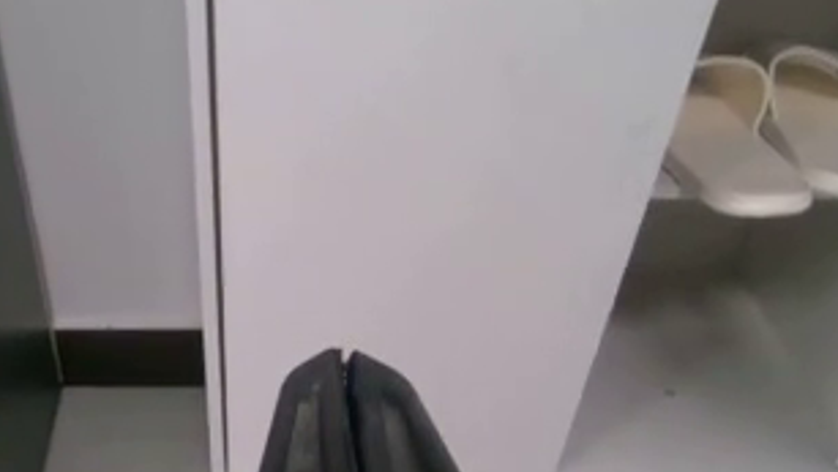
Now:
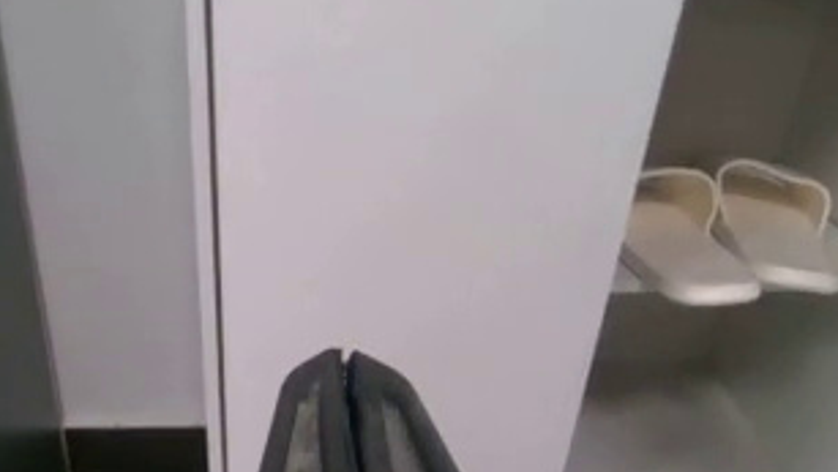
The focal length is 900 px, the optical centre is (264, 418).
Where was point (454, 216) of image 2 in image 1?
[481, 116]
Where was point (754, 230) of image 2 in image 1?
[807, 130]
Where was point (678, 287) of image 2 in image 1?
[722, 197]
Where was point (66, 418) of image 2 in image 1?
[56, 320]
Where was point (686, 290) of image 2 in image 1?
[731, 200]
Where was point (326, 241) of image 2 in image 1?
[336, 143]
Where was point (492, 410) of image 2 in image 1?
[511, 328]
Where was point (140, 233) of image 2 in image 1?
[131, 120]
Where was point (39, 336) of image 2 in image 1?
[24, 234]
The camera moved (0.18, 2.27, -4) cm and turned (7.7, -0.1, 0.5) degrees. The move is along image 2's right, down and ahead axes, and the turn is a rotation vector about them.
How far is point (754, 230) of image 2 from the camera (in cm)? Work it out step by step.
Same point in image 1: (807, 130)
Lens distortion: too large to triangulate
Depth ≈ 61.4 cm
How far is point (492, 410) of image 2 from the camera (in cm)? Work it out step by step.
Same point in image 1: (511, 328)
Lens distortion: small
Corrected for the turn = (511, 328) rotated by (-7.7, 0.1, -0.5) degrees = (511, 447)
Parallax in y = 447 − 410 = 37 px
Pixels from centre = 447 − 418 = 29 px
Depth = (focal length × move down − pixels from centre × move ahead) ÷ parallax = (900 × 2.27 − 29 × (-4)) ÷ 37 = (2043 − (-116)) ÷ 37 = 2159 ÷ 37 = 58.4 cm
